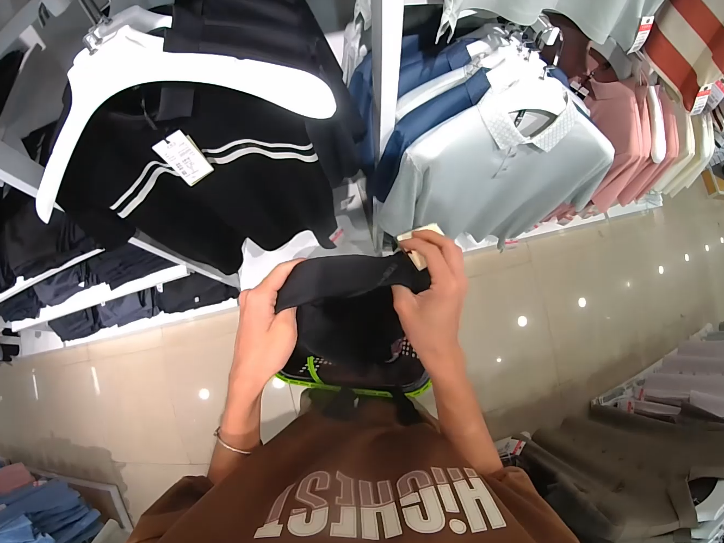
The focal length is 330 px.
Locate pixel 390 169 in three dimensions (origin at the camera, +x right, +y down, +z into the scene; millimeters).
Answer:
(53, -186, 587)

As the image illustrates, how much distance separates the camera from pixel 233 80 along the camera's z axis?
0.938 feet

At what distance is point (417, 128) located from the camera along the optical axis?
51.0 centimetres

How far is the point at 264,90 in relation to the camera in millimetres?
295

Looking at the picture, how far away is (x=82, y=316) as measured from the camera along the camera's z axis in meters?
1.26

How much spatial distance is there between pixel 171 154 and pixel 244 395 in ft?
1.09

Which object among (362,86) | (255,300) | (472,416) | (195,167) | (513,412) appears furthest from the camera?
(513,412)

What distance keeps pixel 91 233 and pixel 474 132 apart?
0.73 m

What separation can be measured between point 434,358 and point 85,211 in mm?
598

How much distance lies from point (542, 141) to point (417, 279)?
38.1 centimetres

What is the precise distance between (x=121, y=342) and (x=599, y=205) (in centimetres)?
206.4

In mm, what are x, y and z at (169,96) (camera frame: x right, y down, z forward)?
(-221, -208, 302)

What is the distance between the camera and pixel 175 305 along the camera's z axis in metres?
1.31

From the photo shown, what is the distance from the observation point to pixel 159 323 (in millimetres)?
1330

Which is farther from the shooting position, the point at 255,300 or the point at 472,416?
the point at 472,416

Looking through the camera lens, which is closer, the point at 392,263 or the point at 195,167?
the point at 392,263

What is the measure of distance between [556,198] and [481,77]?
0.41m

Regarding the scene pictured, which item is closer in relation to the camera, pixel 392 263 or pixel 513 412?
pixel 392 263

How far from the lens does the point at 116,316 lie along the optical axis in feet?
4.12

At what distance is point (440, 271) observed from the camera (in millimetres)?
315

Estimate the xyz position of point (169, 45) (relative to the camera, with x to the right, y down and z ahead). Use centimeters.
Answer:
(-19.9, -24.4, 24.9)

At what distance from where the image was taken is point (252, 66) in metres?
0.28

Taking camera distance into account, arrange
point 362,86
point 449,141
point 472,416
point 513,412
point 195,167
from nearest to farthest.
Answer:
point 472,416 < point 195,167 < point 449,141 < point 362,86 < point 513,412
